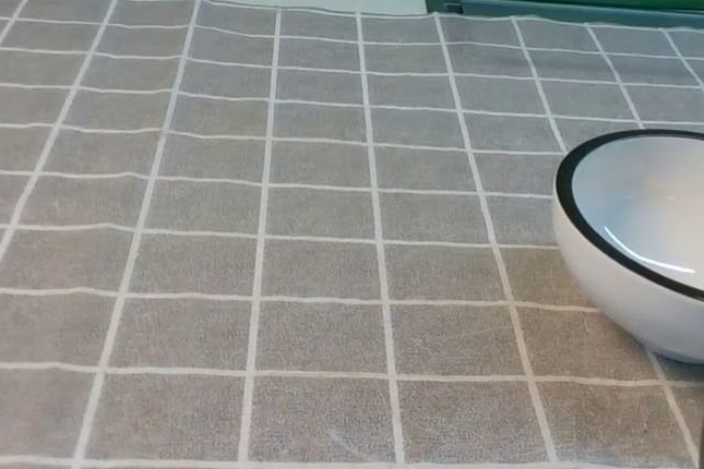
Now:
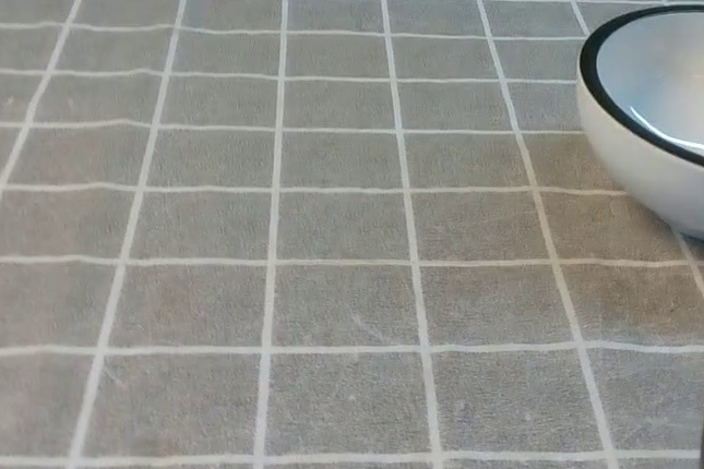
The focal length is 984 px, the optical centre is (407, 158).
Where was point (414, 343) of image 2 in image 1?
[390, 460]
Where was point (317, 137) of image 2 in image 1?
[298, 246]
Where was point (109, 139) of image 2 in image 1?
[93, 242]
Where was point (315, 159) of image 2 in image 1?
[296, 268]
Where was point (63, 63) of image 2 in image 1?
[51, 165]
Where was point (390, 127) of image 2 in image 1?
[370, 237]
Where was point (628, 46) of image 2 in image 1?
[602, 167]
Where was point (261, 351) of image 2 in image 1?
[237, 466]
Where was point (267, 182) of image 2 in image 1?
[248, 290]
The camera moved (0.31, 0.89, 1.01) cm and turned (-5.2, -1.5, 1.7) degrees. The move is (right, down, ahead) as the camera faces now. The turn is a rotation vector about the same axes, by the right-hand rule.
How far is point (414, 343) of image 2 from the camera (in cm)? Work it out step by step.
Same point in image 1: (390, 460)
Lens distortion: small
Corrected for the turn = (390, 460) rotated by (5.2, 1.5, -1.7) degrees = (423, 365)
Parallax in y = 365 - 343 = 22 px
Pixels from centre = 365 - 158 = 207 px
Depth = (focal length * move down - pixels from centre * move ahead) / parallax = (984 * 0.89 - 207 * 1.01) / 22 = (875.76 - 209.07) / 22 = 666.69 / 22 = 30.3 cm
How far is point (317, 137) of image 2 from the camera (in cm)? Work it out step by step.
Same point in image 1: (298, 246)
Lens distortion: small
Corrected for the turn = (298, 246) rotated by (5.2, 1.5, -1.7) degrees = (326, 159)
Parallax in y = 159 - 137 = 22 px
Pixels from centre = 159 - 158 = 1 px
Depth = (focal length * move down - pixels from centre * move ahead) / parallax = (984 * 0.89 - 1 * 1.01) / 22 = (875.76 - 1.01) / 22 = 874.75 / 22 = 39.8 cm
